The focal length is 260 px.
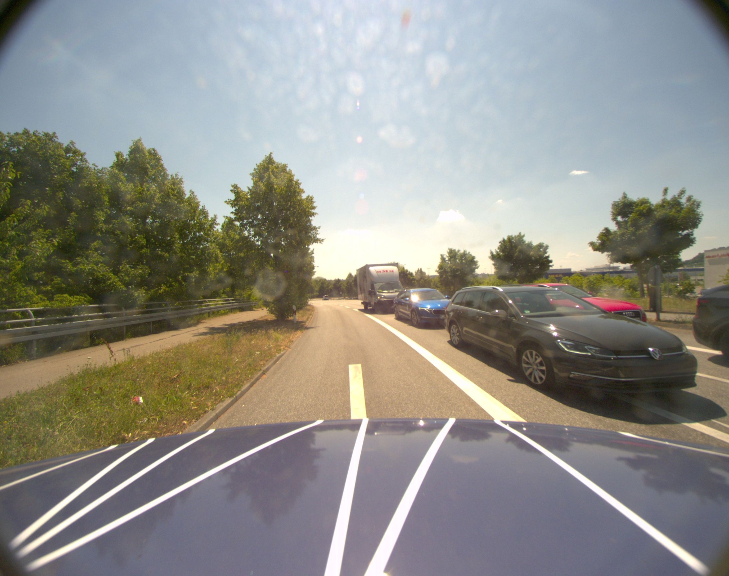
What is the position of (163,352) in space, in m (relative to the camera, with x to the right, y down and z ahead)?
(-5.52, 1.69, 7.00)

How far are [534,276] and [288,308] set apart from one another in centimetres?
3296

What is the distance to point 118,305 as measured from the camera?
8645 mm

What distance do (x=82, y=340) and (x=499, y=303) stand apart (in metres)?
11.1

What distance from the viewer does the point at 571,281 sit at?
4199 cm

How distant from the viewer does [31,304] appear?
256 inches

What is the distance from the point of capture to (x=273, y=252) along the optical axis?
11.9m

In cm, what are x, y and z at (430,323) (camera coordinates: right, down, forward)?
(228, 114, 909)

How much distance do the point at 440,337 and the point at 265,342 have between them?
5.40 m

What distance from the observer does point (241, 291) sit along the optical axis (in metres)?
23.1

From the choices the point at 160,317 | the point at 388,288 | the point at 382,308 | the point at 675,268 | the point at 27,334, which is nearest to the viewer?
the point at 27,334

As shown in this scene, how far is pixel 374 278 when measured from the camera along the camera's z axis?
55.7 ft

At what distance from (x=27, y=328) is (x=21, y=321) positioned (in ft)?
1.36

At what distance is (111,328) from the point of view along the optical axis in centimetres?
820

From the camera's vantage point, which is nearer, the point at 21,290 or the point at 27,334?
the point at 27,334

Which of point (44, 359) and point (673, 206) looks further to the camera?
point (673, 206)

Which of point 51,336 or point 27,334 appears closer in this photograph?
point 27,334

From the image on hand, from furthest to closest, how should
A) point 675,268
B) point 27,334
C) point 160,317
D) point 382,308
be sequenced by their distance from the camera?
point 675,268, point 382,308, point 160,317, point 27,334

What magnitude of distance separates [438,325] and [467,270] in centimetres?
3553

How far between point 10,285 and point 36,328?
1164 mm

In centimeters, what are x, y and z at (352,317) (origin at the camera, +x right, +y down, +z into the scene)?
(-81, 163, 1552)

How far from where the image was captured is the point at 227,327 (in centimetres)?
1197

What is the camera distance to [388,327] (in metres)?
10.7
